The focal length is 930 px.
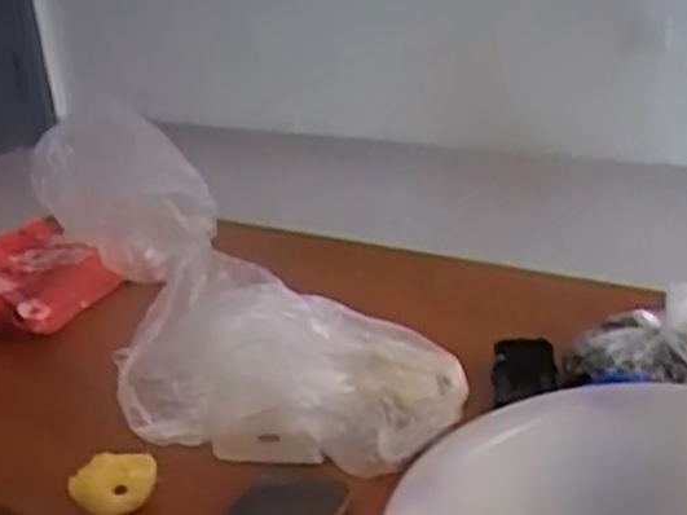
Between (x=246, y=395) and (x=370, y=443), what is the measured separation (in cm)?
9.9

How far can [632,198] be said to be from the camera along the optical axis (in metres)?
1.93

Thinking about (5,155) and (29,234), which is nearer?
(29,234)

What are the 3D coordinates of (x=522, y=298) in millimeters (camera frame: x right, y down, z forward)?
(192, 44, 1007)

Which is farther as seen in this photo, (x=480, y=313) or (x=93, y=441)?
(x=480, y=313)

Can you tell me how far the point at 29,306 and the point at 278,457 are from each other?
0.36m

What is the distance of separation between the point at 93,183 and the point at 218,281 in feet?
1.83

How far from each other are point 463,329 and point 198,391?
45.0 centimetres

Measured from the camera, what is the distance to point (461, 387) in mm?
732

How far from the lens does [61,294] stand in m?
1.04

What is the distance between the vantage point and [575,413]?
1.860 ft

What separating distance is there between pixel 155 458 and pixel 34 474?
0.431ft

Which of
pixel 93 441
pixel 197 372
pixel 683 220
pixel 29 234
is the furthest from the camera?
pixel 683 220

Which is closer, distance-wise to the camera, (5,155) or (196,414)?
(196,414)

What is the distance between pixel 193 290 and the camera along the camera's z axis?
67.6 cm

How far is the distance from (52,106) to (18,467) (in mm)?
1277

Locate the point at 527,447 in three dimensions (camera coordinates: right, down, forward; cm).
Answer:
(11.0, 11.3, 55.9)

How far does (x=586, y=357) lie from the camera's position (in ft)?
2.60

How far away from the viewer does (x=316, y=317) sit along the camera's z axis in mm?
689

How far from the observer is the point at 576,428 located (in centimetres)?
56.6

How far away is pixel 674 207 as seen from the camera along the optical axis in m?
1.87

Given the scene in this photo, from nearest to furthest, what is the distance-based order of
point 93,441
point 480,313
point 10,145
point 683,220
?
point 93,441
point 480,313
point 683,220
point 10,145

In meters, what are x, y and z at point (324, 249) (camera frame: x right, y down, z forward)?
(-0.022, -0.010, 1.059)
